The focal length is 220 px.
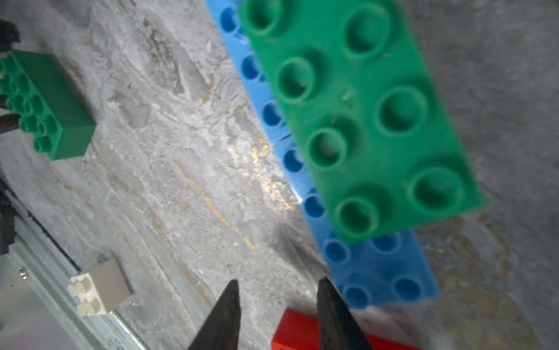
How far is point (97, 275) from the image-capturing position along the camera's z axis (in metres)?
0.17

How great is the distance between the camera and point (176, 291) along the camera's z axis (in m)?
0.15

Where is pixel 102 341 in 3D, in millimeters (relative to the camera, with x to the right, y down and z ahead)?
(-168, 148, 220)

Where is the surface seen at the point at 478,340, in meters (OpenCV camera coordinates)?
(0.078, 0.060, 0.089)

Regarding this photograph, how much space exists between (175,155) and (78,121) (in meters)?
0.07

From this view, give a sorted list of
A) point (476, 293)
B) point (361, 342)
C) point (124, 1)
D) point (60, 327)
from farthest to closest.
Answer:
point (60, 327)
point (124, 1)
point (476, 293)
point (361, 342)

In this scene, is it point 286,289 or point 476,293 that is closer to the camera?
point 476,293

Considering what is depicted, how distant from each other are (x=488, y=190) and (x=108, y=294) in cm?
23.3

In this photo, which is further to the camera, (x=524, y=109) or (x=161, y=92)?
(x=161, y=92)

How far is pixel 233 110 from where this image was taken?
105 millimetres

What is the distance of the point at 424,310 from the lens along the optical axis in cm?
9.4

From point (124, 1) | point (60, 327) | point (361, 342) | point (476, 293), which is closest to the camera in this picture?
point (361, 342)

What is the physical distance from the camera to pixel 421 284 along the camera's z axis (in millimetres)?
71

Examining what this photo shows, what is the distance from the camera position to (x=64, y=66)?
0.14 meters

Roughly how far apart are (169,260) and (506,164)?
0.17 meters

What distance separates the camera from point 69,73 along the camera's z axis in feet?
0.47

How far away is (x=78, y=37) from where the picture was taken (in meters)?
0.13

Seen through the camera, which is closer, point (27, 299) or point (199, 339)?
point (199, 339)

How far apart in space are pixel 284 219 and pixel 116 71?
12.3cm

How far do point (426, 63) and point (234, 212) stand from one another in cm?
10.2

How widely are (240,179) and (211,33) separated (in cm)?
6.4

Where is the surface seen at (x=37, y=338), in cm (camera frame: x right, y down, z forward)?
(-29.9, 18.8, 28.5)

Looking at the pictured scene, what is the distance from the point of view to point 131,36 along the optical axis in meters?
0.12
